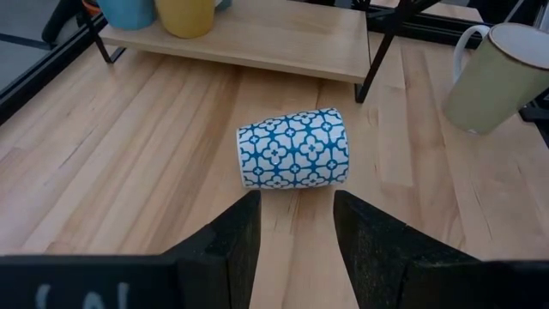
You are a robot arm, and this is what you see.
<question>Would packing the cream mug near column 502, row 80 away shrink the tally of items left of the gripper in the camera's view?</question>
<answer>no</answer>
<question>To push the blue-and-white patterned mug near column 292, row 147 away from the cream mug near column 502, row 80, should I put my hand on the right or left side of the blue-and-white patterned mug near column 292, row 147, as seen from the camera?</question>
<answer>right</answer>
